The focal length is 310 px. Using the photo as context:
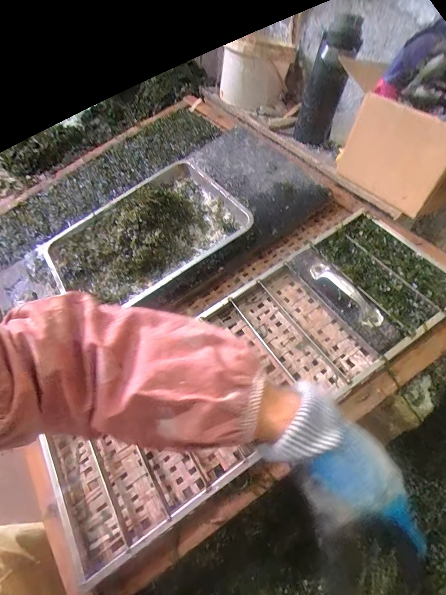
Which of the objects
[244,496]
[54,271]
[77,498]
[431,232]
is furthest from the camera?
[431,232]

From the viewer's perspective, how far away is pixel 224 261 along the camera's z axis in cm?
61.6

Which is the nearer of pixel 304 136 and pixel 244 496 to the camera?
pixel 244 496

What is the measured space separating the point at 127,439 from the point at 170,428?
4.6 centimetres

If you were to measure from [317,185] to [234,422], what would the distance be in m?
0.570

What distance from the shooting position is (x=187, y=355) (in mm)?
255

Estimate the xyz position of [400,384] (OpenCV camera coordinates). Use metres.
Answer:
(0.267, 0.130, 0.473)

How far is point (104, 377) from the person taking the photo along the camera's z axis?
0.802ft

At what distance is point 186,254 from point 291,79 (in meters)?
0.656

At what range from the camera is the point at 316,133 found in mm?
777

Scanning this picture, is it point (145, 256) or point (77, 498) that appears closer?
point (77, 498)

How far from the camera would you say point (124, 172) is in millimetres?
819

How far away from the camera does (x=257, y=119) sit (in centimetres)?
85.3

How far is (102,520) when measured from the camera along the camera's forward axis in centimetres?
46.0

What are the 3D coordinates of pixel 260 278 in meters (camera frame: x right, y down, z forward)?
(0.069, -0.036, 0.584)

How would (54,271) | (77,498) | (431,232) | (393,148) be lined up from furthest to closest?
1. (431,232)
2. (54,271)
3. (393,148)
4. (77,498)

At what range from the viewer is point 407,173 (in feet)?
1.865

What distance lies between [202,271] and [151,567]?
1.474 ft

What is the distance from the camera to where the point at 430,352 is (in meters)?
0.490

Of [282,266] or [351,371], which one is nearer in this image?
[351,371]

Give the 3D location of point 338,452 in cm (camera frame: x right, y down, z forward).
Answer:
(8.5, 11.4, 23.1)

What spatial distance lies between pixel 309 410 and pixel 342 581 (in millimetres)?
378

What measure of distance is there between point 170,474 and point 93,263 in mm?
428
